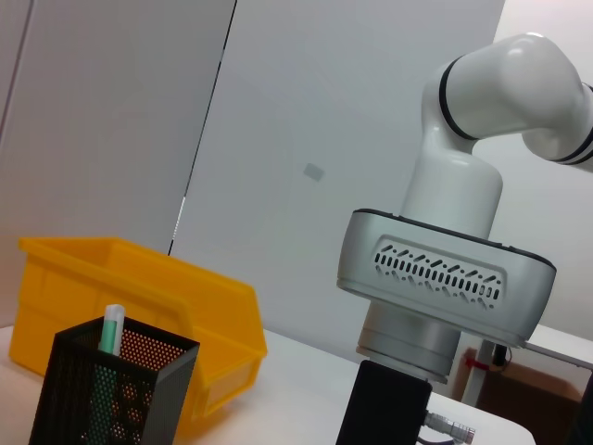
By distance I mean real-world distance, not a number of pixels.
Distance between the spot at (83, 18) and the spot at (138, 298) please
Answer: 31.6 centimetres
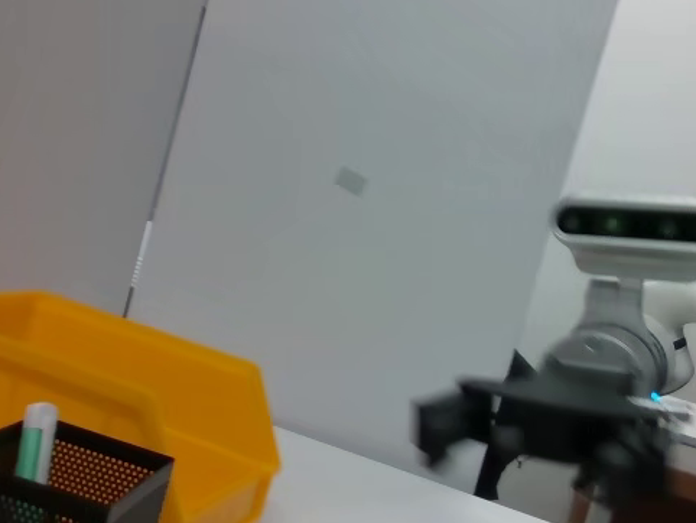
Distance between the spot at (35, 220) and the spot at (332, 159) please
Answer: 30.1 centimetres
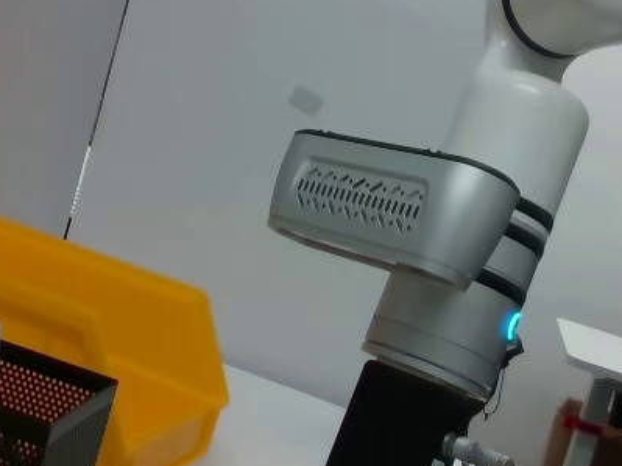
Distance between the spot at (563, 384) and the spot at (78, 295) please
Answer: 223.2 centimetres
